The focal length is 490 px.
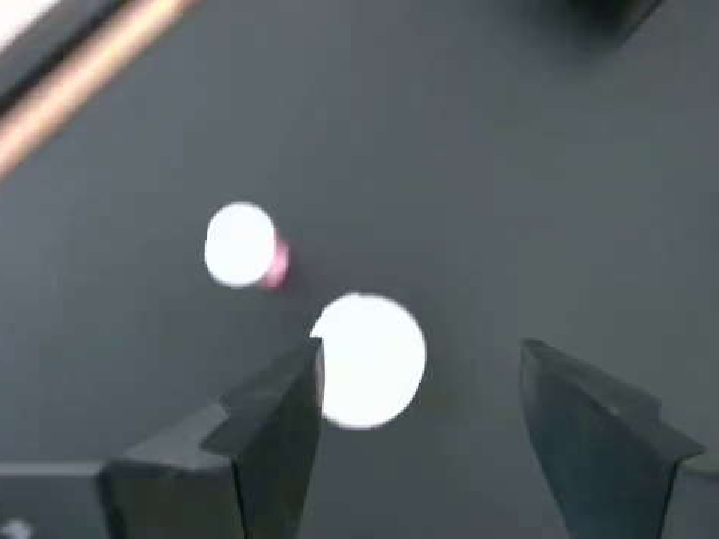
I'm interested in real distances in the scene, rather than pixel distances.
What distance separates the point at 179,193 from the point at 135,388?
103 mm

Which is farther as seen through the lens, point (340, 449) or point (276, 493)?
point (340, 449)

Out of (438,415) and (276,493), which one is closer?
(276,493)

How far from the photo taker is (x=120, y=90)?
0.865 feet

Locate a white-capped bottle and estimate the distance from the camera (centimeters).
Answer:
[370,360], 19.2 centimeters

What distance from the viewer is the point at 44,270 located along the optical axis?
25.6 cm

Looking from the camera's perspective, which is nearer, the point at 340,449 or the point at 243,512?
the point at 243,512

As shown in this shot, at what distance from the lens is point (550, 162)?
25.5 centimetres

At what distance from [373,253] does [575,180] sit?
11.5 centimetres

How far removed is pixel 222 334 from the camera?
25.3 cm

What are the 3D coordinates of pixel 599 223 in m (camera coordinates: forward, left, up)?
(0.252, -0.128, 0.024)

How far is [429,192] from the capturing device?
255mm

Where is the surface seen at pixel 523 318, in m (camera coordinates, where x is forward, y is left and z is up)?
(0.249, -0.086, -0.025)

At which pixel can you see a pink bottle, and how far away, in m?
(243, 247), 0.195 m

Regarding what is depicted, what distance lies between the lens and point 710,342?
24.7 cm

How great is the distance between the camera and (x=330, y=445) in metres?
0.248

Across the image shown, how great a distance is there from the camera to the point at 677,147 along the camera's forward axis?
10.03 inches

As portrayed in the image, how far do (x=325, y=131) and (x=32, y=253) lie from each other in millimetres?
166

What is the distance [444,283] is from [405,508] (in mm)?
116
